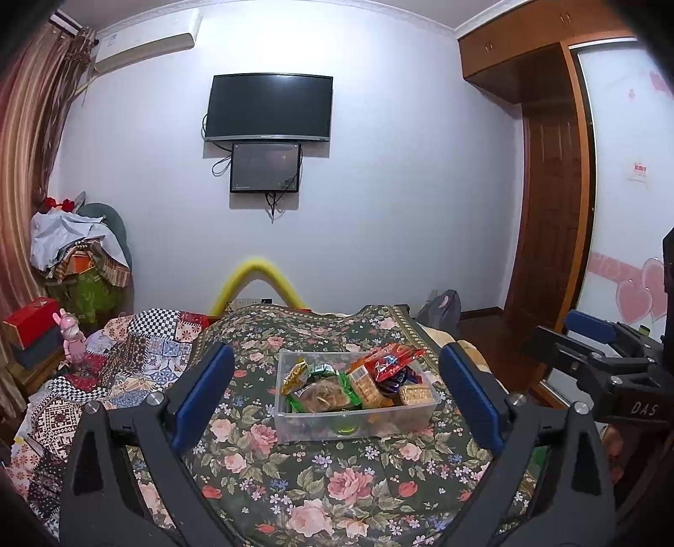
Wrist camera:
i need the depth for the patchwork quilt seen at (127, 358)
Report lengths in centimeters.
68.9
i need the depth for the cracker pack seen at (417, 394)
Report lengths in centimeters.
35.8
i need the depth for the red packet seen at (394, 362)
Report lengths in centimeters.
37.4
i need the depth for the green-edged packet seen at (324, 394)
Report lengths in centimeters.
36.9
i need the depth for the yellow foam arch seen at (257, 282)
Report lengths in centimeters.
154.7
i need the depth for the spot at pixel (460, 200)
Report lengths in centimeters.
172.6
